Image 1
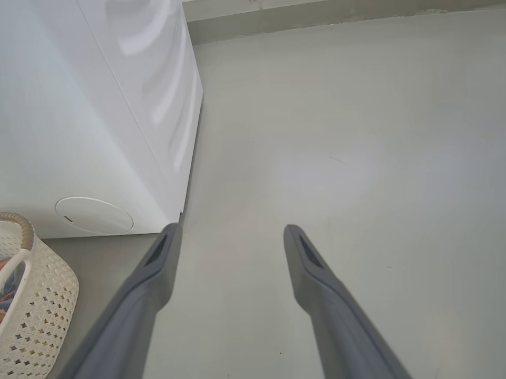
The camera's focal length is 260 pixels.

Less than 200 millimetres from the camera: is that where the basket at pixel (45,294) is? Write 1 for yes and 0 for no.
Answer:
0
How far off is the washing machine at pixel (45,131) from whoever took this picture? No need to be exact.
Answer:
227 millimetres
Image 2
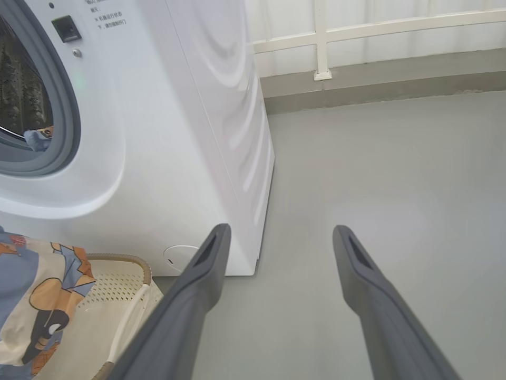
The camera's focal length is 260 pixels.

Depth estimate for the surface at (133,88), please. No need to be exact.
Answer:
271 millimetres
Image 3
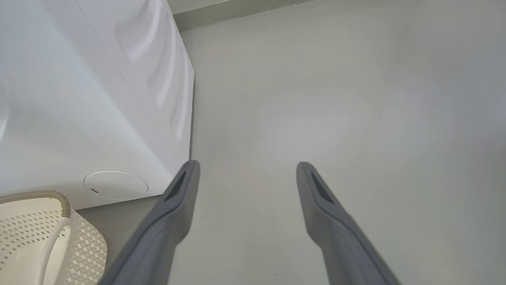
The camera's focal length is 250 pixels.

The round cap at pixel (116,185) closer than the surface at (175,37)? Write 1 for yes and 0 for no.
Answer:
1
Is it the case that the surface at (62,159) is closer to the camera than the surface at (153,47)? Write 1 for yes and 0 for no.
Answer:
1
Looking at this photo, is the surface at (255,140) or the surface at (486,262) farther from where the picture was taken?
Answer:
The surface at (255,140)
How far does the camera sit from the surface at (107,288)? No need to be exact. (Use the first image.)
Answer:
359 millimetres
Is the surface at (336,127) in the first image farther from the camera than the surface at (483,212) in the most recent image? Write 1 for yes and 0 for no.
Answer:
1
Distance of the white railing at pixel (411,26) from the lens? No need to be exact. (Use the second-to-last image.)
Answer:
833 millimetres
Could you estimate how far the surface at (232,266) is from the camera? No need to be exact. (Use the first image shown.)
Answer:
359 millimetres
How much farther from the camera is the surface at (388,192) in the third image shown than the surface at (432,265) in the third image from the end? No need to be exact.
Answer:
71 millimetres
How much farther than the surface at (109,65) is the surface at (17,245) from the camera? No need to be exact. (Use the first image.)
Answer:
109 millimetres
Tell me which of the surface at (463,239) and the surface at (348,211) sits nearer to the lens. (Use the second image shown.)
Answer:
The surface at (463,239)
